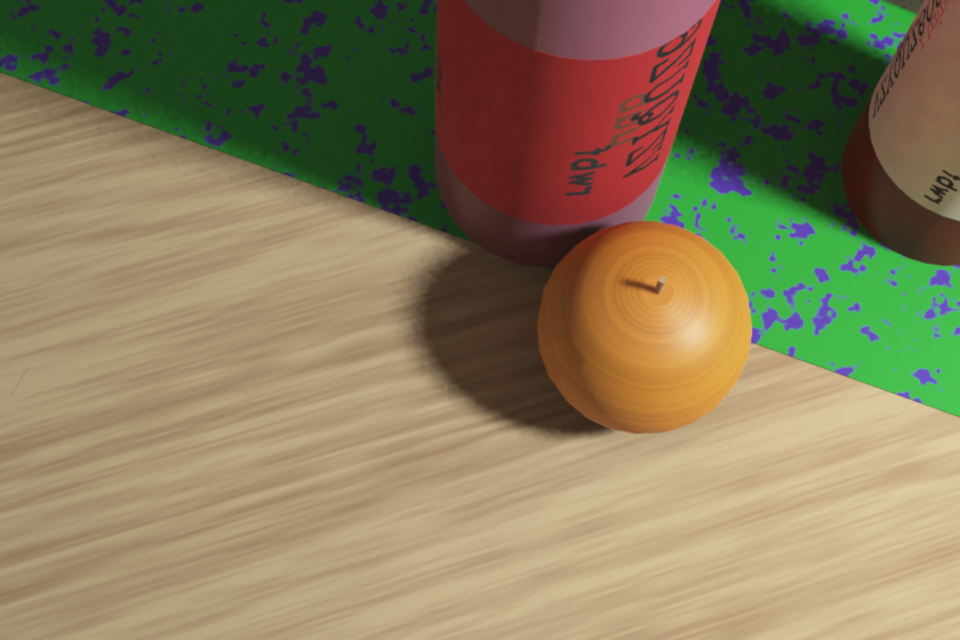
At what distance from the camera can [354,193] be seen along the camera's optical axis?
1.926ft

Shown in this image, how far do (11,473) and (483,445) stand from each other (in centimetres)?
17.0

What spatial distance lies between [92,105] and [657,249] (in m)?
0.24

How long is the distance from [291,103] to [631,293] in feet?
0.58

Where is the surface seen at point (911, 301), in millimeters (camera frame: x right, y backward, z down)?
(165, -579, -7)

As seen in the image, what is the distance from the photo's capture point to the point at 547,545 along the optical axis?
0.54 meters

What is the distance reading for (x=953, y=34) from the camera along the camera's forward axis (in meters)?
0.48

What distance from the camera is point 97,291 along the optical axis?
22.43 inches

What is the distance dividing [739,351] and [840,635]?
0.11 m

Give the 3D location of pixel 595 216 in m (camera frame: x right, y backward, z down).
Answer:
(0.041, -0.539, -0.037)

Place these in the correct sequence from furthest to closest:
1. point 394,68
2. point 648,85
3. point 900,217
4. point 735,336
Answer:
point 394,68
point 900,217
point 735,336
point 648,85

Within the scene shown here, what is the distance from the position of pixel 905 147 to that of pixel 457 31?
0.574 ft

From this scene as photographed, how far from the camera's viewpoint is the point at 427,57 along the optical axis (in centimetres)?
60.9

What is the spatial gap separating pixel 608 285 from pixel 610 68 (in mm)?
90

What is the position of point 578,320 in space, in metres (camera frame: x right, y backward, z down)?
(0.033, -0.507, 0.000)

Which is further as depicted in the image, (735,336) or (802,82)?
(802,82)

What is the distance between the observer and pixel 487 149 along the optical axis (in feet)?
1.66

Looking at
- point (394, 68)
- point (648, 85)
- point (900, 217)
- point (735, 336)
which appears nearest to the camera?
point (648, 85)

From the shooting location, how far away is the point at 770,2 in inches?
24.57

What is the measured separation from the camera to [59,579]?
531 mm

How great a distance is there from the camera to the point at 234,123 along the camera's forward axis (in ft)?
1.96

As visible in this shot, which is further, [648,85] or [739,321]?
[739,321]

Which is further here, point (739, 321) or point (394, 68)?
point (394, 68)
